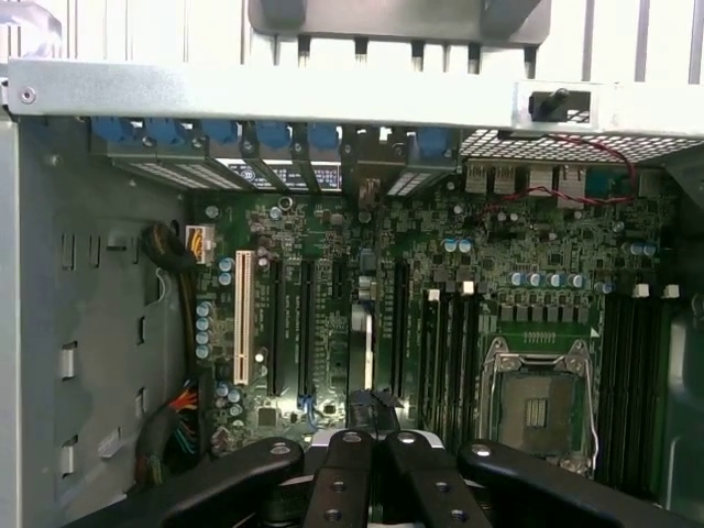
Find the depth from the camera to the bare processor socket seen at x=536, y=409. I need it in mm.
around 291 millimetres
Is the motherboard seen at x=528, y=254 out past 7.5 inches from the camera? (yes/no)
yes
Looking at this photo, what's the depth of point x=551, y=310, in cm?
around 28.3 centimetres
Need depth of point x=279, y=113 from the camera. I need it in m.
around 0.134 metres
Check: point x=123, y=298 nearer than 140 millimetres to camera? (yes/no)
no
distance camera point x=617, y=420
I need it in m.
around 0.291 metres
